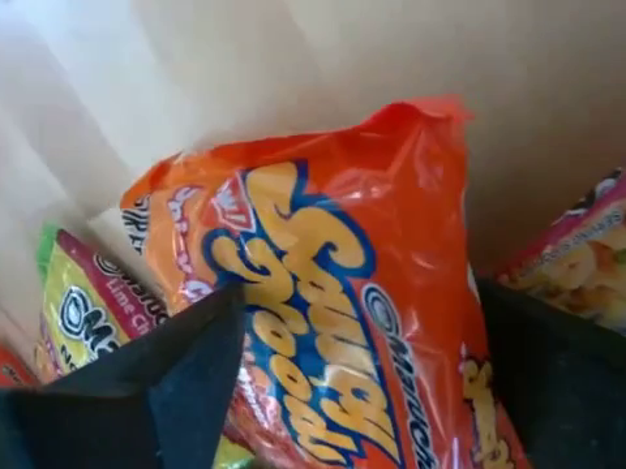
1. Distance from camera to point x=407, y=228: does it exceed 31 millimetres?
Yep.
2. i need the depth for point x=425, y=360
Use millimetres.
It's about 77 millimetres away.
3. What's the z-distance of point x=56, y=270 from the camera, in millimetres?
It's about 187 millimetres away.
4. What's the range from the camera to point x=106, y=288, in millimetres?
It's 182 millimetres away.
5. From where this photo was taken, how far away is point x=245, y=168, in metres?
It's about 0.087 metres away.
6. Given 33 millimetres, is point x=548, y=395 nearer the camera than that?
Nope.
